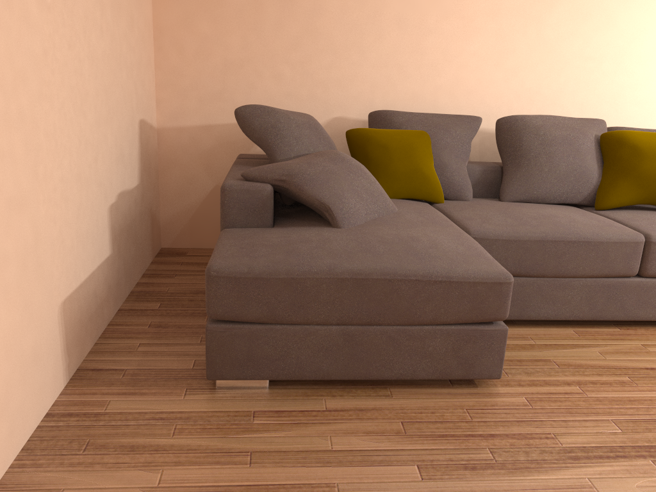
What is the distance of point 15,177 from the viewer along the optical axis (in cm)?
187

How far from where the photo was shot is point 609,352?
2894 millimetres

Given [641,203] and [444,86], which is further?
[444,86]

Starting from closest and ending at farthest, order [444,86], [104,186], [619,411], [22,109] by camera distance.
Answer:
[22,109] → [619,411] → [104,186] → [444,86]

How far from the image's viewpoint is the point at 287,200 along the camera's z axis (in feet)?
10.5

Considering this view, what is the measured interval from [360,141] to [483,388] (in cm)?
176

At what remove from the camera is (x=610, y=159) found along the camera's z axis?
3.64m

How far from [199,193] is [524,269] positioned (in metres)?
2.39

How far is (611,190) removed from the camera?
11.7 feet

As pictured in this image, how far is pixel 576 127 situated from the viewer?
3.76 m

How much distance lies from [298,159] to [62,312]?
1.38 m

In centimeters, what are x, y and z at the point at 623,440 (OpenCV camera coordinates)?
(112, 74, 216)

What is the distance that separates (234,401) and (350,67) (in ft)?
8.68

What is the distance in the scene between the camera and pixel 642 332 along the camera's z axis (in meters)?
3.15

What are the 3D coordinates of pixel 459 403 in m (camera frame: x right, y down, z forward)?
(0.54, 0.65, 2.36)

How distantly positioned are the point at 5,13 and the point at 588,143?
10.9ft

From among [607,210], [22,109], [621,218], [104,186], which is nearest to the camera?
[22,109]

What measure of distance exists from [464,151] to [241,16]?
1779 mm

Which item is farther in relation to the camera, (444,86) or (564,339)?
(444,86)

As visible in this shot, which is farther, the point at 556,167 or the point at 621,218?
the point at 556,167

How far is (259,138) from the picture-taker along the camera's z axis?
328 cm

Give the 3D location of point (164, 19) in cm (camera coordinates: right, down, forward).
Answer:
(-111, -154, 387)

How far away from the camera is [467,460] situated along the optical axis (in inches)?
78.6
